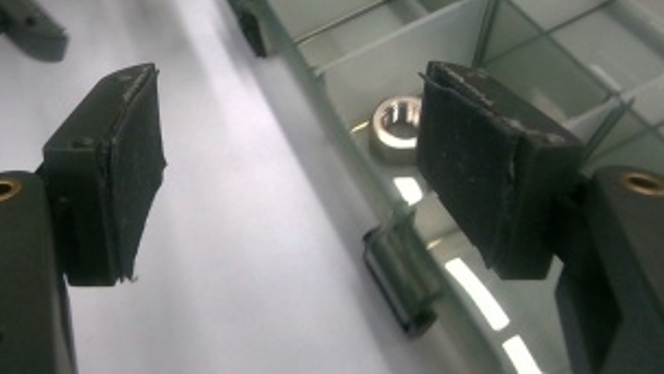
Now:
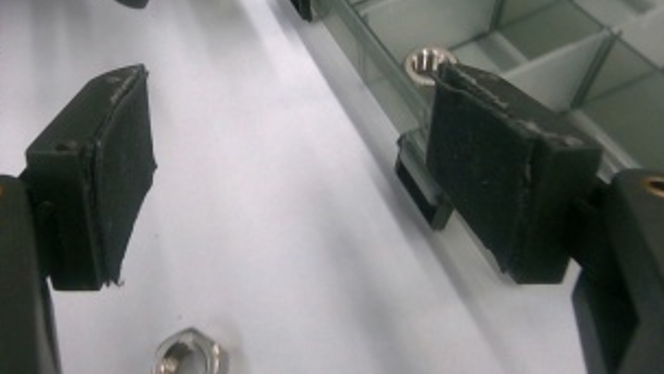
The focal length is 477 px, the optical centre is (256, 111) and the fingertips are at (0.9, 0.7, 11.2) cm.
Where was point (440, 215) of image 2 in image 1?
[420, 326]
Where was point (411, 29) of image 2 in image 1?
[380, 78]
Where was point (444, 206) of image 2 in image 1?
[425, 318]
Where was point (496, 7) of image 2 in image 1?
[480, 44]
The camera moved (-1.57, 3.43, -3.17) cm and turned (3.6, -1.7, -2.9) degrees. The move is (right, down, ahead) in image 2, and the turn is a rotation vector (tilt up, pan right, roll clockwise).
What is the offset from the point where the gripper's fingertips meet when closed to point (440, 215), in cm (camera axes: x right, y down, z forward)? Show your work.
Match in image 1: (420, 326)
Lens distortion: small
Without the rotation = (420, 326) rotated by (-3.6, 1.7, 2.9) degrees = (429, 375)
Shift in y = 375 - 215 = 160 px
Pixels from centre = 375 - 111 = 264 px
Depth = (focal length * move down - pixels from centre * move ahead) / shift = (477 * 3.43 - 264 * (-3.17)) / 160 = (1636.11 - (-836.88)) / 160 = 2472.99 / 160 = 15.5 cm
Right of the camera = (x - centre x) * depth / focal length = (440 - 256) * 15.5 / 477 = 6.0 cm
Down from the camera = (y - centre y) * depth / focal length = (215 - 111) * 15.5 / 477 = 3.4 cm
Offset = (right, down, depth) - fingertips = (6.0, 3.4, 15.5) - (0.9, 0.7, 11.2) = (5.1, 2.7, 4.3) cm
Between the fingers? no
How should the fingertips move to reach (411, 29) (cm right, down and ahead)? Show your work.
Match in image 1: (380, 78)
Lens distortion: small
Without the rotation = (380, 78) rotated by (-3.6, 1.7, 2.9) degrees = (396, 115)
Shift in y = 115 - 29 = 86 px
Pixels from centre = 115 - 111 = 4 px
Depth = (focal length * move down - pixels from centre * move ahead) / shift = (477 * 3.43 - 4 * (-3.17)) / 86 = (1636.11 - (-12.68)) / 86 = 1648.79 / 86 = 19.2 cm
Right of the camera = (x - centre x) * depth / focal length = (411 - 256) * 19.2 / 477 = 6.2 cm
Down from the camera = (y - centre y) * depth / focal length = (29 - 111) * 19.2 / 477 = -3.3 cm
Offset = (right, down, depth) - fingertips = (6.2, -3.3, 19.2) - (0.9, 0.7, 11.2) = (5.3, -4.0, 8.0) cm
Between the fingers? no
